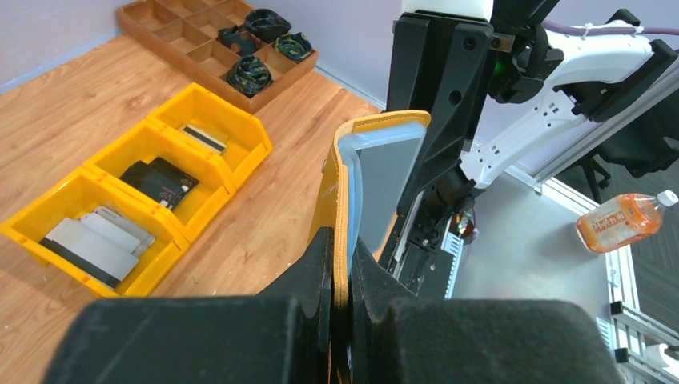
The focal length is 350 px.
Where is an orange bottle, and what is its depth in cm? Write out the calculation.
Position in the image: (625, 219)
Endpoints: (619, 195), (638, 240)
Size in pixels = √((638 - 619)² + (240 - 195)²) = 49 px
True size ≈ 10.6 cm
Depth = focal length · true size / size in pixels = 350 · 10.6 / 49 = 75.7 cm
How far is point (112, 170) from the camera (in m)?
0.531
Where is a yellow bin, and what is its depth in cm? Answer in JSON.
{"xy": [83, 192], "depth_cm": 49.5}
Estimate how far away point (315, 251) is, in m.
0.117
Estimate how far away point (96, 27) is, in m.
0.685
